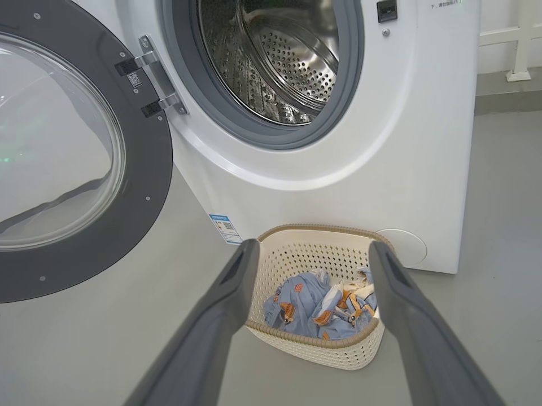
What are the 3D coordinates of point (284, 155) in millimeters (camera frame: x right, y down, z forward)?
(24, -87, 513)

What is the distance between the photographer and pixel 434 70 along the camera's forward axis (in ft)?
0.950

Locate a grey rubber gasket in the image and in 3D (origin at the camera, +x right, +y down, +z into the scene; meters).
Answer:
[342, 104], at (0.103, -0.142, 0.392)

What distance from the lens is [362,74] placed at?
0.351m

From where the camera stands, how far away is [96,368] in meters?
0.628

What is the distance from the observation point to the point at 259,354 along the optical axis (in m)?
0.516

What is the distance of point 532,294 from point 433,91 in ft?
1.312

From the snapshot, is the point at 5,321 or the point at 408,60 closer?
the point at 408,60

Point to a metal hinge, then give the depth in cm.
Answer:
(156,79), 50.0 cm

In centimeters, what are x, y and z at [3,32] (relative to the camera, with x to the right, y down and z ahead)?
(-33.4, -21.4, 36.3)

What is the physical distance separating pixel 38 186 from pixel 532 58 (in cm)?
140.6

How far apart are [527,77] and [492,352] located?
956 millimetres

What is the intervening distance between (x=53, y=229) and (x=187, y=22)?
1.275ft

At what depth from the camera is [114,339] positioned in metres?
0.678

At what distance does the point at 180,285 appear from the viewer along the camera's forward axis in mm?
745

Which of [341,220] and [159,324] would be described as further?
[159,324]

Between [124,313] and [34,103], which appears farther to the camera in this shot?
[124,313]

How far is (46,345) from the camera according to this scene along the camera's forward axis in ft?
2.435

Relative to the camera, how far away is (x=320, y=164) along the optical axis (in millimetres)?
485
